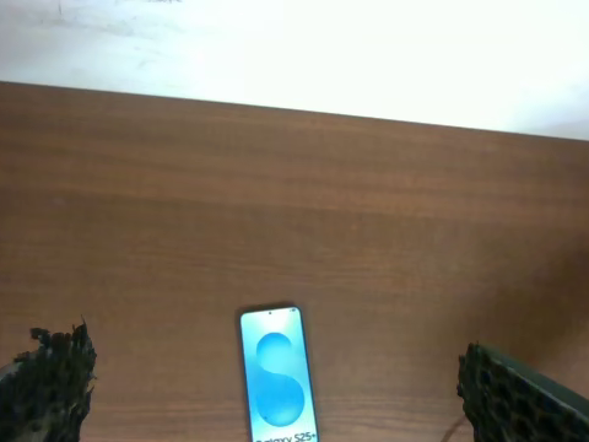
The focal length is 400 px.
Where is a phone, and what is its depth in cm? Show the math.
Pixel: (281, 413)
Opposite edges: (246, 380), (308, 373)
Apparent span = √((308 - 246)² + (380 - 373)²) = 62 px
Actual span ≈ 7.2 cm
Distance from the camera = focal length × actual span / apparent span = 400 × 7.2 / 62 = 46.5 cm
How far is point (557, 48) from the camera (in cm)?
44.1
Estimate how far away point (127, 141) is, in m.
0.52
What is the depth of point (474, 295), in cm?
52.7
